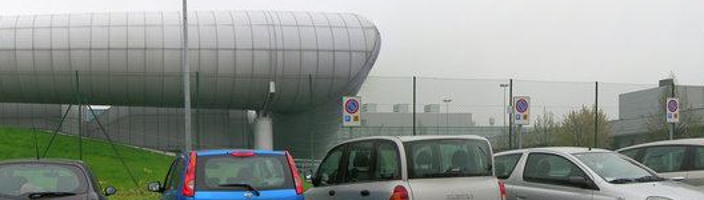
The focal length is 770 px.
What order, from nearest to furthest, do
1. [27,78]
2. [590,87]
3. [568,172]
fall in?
1. [568,172]
2. [590,87]
3. [27,78]

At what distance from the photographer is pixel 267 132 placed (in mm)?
41045

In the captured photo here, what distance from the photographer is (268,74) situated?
38.7 m

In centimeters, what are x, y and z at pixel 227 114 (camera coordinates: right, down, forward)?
(-694, 77, 4242)

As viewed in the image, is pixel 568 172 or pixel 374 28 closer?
pixel 568 172

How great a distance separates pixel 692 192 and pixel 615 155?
3.59 ft

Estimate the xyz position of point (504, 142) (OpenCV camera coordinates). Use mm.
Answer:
(4287, 1193, 22648)

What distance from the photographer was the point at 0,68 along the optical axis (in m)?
37.5

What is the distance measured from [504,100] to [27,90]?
26821 millimetres

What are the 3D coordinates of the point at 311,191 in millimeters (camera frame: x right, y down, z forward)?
(-550, 1199, 10187)

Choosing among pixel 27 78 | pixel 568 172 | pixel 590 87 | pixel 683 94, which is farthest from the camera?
pixel 27 78

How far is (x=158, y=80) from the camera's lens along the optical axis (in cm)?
3792

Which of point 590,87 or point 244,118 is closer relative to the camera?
point 590,87

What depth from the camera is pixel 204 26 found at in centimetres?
3810

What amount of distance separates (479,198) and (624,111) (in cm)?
1782

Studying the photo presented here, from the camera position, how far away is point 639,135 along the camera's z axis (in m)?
28.4

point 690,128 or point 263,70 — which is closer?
point 690,128

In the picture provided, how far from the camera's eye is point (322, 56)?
38936 mm

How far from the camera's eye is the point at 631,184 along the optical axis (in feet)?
30.3

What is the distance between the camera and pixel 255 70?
1509 inches

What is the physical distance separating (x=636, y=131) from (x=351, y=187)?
70.0ft

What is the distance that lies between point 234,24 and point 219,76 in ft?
8.86

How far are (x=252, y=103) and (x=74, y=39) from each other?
9559 millimetres
